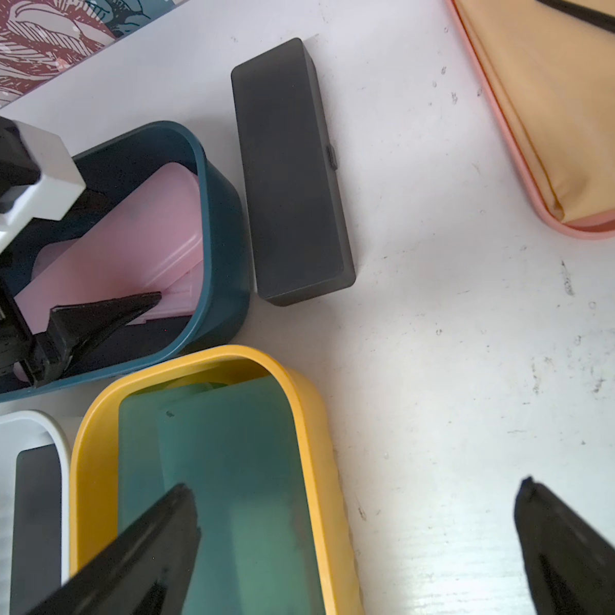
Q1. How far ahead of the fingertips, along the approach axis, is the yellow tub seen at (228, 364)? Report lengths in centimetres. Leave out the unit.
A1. 11.1

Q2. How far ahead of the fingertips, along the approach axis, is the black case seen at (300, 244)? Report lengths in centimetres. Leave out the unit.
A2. 17.5

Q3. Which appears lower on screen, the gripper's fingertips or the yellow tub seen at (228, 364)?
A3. the gripper's fingertips

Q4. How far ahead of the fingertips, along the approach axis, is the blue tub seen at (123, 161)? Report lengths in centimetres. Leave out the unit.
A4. 23.3

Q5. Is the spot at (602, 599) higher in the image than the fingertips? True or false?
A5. false

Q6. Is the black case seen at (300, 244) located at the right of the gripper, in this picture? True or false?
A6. false

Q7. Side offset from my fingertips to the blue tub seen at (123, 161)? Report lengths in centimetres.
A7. left 18.9

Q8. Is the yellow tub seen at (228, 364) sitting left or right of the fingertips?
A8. left

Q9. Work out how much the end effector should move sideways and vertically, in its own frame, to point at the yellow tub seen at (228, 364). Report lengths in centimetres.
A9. left 7.8 / down 3.7

